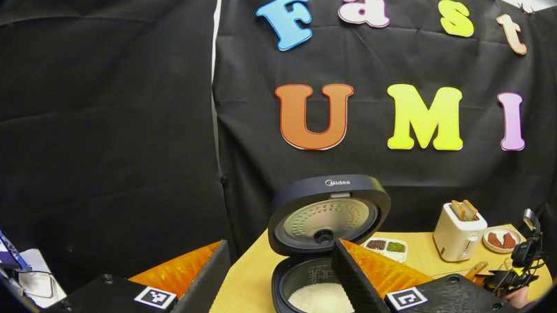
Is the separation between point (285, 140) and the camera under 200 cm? yes
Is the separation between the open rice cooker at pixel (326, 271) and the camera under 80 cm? yes
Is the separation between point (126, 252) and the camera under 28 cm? no
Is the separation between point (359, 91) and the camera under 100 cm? yes
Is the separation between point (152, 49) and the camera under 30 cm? no
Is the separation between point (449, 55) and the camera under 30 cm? no
